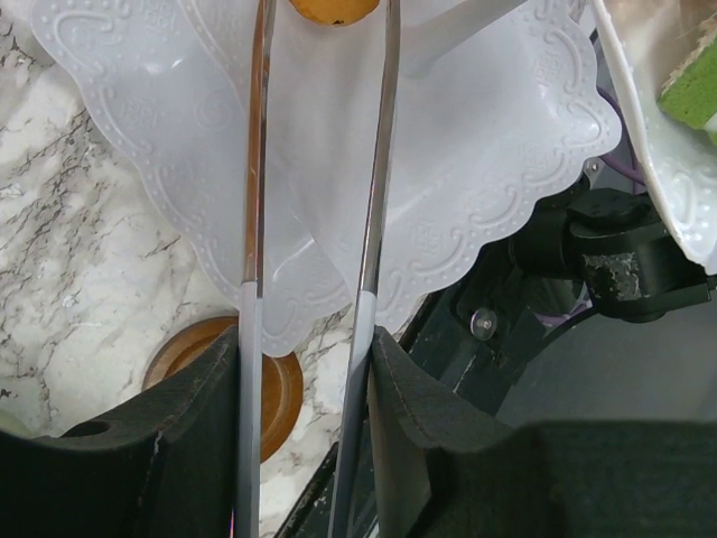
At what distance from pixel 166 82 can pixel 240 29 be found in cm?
13.6

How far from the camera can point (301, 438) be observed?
0.360 meters

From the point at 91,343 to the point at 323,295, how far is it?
0.498 feet

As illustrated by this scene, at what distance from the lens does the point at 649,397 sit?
58.7 centimetres

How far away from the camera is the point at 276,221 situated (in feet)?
1.086

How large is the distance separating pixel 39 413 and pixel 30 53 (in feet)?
0.674

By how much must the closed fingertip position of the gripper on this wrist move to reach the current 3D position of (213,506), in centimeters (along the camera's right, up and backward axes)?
(-1.2, -2.5, 5.8)

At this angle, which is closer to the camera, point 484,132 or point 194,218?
point 484,132

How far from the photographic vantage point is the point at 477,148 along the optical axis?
247 millimetres

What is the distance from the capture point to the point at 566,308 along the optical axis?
0.486 metres

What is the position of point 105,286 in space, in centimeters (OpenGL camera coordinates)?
(-15.4, -1.1, -28.6)

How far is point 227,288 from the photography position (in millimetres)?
304

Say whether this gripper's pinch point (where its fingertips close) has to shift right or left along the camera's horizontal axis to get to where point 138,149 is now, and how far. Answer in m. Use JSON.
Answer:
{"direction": "left", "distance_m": 0.112}

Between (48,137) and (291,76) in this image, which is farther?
(48,137)

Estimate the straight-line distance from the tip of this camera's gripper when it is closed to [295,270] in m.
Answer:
0.193

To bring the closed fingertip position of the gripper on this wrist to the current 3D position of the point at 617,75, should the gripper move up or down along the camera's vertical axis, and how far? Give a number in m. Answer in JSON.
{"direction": "up", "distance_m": 0.058}

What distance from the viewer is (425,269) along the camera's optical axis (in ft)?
0.736

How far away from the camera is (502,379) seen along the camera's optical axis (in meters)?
0.459

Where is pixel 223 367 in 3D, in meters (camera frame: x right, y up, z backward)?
(-0.030, -0.022, -0.106)

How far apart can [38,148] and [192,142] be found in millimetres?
85

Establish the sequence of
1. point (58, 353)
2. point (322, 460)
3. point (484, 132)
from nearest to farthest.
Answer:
point (484, 132) → point (58, 353) → point (322, 460)

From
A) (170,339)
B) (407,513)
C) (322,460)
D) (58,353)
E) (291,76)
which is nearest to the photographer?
(407,513)

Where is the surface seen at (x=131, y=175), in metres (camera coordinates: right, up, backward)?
(-0.139, 0.057, -0.289)

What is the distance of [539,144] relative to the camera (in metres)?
0.263

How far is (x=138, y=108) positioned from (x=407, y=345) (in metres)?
0.265

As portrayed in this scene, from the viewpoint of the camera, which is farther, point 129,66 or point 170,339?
point 170,339

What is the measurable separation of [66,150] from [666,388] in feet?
2.199
